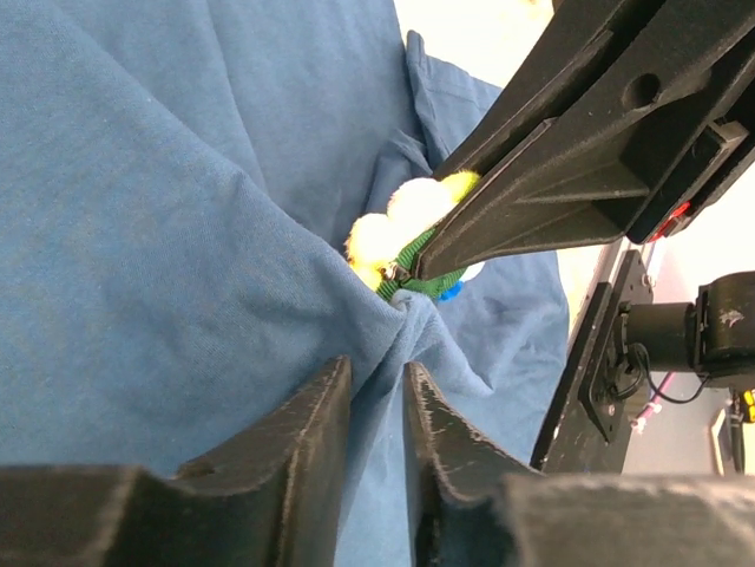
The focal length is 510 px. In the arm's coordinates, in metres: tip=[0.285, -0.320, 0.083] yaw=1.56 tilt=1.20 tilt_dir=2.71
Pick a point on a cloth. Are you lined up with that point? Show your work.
Cloth: pixel (150, 147)
Where the gripper would land, going straight down: (363, 370)
Offset right in the image: about -0.052 m
Offset up in the image: about 0.066 m
Image right, in the arm's axes = (cos(yaw), sin(yaw)) = (cos(1.56), sin(1.56)) = (0.011, 1.000)
Image up, in the arm's axes = (-sin(yaw), cos(yaw)) = (-1.000, 0.011)
Move = offset right * image right + offset up * image up = -0.052 * (0.011, 1.000) + 0.066 * (-1.000, 0.011) = (-0.067, -0.051) m
Target = tip + move = (0.285, -0.320) + (-0.067, -0.051) = (0.218, -0.371) m
Length of the move = sqrt((-0.067)^2 + (-0.051)^2) = 0.084 m
Lined up (within 0.02 m)? 0.084 >= 0.02, so no
